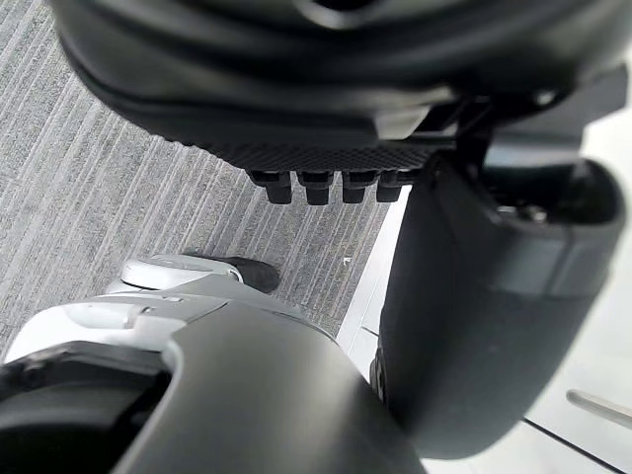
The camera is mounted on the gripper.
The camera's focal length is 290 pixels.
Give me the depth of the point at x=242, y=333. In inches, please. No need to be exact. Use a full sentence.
Along the camera's viewing axis, the point at x=242, y=333 is 3 inches out.
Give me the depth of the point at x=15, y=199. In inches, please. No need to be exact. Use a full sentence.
Along the camera's viewing axis, the point at x=15, y=199 is 20 inches out.
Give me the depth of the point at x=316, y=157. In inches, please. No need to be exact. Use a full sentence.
Along the camera's viewing axis, the point at x=316, y=157 is 3 inches out.
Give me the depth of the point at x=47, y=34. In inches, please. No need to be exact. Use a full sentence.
Along the camera's viewing axis, the point at x=47, y=34 is 20 inches out.
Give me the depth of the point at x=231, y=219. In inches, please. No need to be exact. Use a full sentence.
Along the camera's viewing axis, the point at x=231, y=219 is 23 inches out.
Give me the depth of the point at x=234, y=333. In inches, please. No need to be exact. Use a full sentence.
Along the camera's viewing axis, the point at x=234, y=333 is 3 inches out.
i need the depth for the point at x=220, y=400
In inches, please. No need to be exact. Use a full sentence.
From the lens, the point at x=220, y=400 is about 2 inches away.
